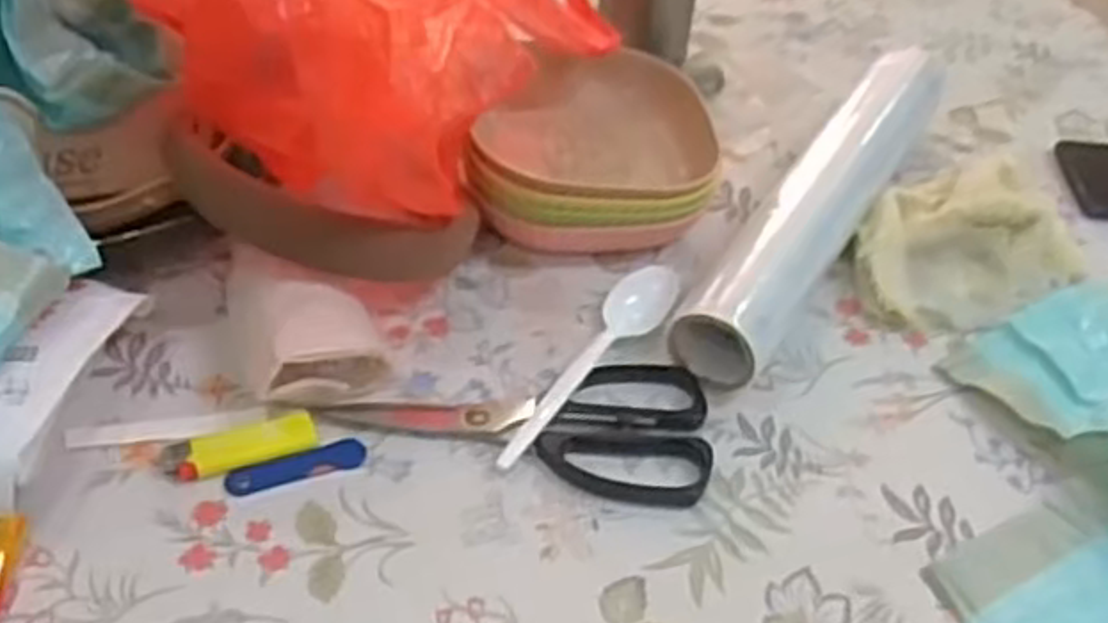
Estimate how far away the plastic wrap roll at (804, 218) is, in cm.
64.3
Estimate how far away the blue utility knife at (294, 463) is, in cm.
51.1
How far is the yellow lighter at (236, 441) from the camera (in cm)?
51.2
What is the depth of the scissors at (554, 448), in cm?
54.9
